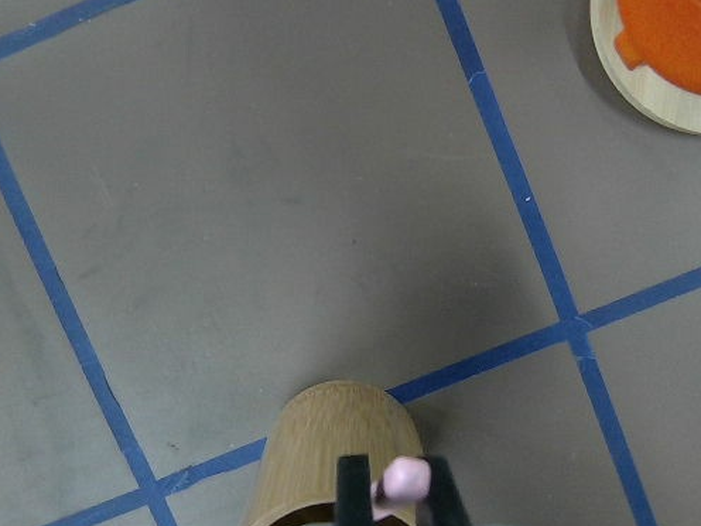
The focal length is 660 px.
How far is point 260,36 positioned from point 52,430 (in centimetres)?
23.1

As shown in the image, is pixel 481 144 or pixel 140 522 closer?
pixel 481 144

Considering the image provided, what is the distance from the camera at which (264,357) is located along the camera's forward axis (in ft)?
1.118

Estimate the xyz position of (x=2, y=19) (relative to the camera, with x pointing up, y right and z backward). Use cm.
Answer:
(12.1, -17.2, -32.1)

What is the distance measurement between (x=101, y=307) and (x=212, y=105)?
118mm

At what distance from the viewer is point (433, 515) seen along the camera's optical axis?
0.427 ft

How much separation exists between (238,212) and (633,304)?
0.679 feet

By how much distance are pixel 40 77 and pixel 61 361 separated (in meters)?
0.145

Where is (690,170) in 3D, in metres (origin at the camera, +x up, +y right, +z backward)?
(0.046, 0.170, -0.330)

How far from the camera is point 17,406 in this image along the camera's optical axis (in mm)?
344

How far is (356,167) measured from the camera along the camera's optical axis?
1.081 feet

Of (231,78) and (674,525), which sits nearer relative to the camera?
(231,78)

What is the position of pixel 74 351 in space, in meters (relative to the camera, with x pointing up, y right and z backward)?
(-0.046, -0.144, -0.340)

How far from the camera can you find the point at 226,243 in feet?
1.095

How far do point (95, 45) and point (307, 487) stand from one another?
23.6cm

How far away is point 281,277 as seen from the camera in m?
0.336

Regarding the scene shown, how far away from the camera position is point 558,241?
33.4 centimetres

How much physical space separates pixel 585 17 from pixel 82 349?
0.303 metres

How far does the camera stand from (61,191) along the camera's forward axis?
331mm

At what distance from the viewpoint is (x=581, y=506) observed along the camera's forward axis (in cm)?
35.0
